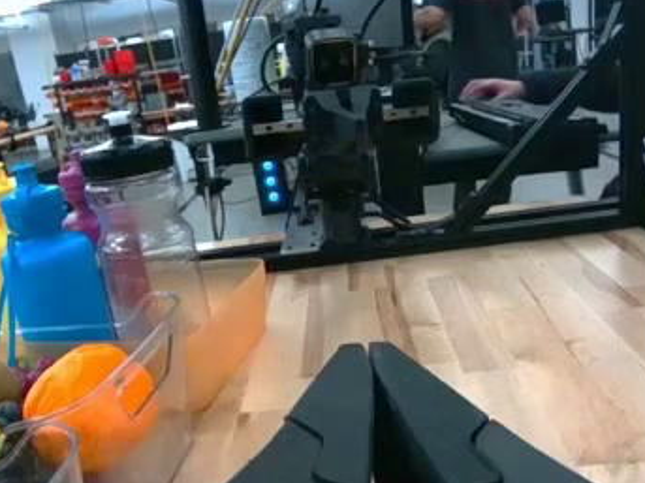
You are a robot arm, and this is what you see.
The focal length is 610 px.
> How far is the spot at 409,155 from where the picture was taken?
Approximately 1059 millimeters.
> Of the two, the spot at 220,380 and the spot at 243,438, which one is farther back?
The spot at 220,380.
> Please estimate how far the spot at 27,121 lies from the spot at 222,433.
Approximately 5173 millimeters.
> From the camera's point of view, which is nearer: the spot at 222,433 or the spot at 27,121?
The spot at 222,433.
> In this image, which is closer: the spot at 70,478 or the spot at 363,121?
The spot at 70,478.
